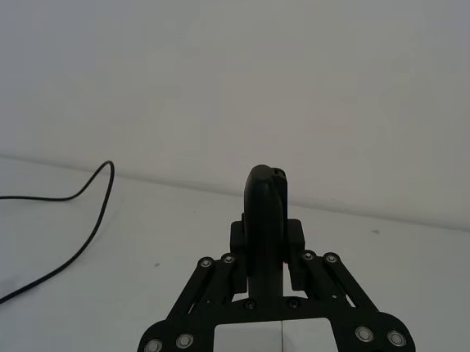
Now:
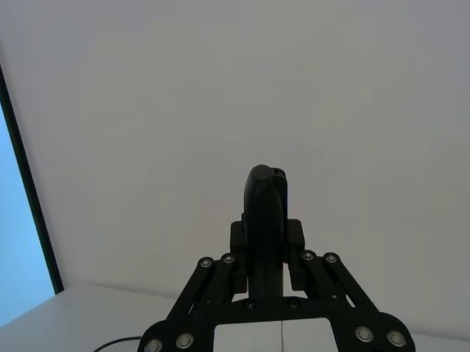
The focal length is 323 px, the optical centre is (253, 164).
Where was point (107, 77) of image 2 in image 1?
out of view
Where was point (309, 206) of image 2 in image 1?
[229, 72]
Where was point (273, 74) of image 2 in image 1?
out of view
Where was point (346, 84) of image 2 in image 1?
out of view
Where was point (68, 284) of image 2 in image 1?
out of view
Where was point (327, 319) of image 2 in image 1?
on the gripper
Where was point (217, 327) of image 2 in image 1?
on the gripper
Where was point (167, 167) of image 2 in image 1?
[64, 5]
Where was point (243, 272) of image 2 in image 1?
on the gripper
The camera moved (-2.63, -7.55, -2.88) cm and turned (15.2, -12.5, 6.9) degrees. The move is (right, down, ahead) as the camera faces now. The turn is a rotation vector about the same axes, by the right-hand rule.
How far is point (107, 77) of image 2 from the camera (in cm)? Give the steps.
Same point in image 1: out of view, so can't triangulate
Estimated depth ~ 59.6 cm
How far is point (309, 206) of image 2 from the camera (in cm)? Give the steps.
Same point in image 1: (229, 72)
Lens distortion: small
Without the rotation = (229, 72) rotated by (-15.2, 12.5, -6.9) degrees = (294, 159)
Disparity in y = 159 - 206 = -47 px
Pixels from centre = 159 - 164 = -5 px
Depth = (focal length * move down - pixels from centre * move ahead) / disparity = (323 * (-7.55) - (-5) * (-2.88)) / (-47) = (-2438.65 - 14.4) / (-47) = -2453.05 / (-47) = 52.2 cm
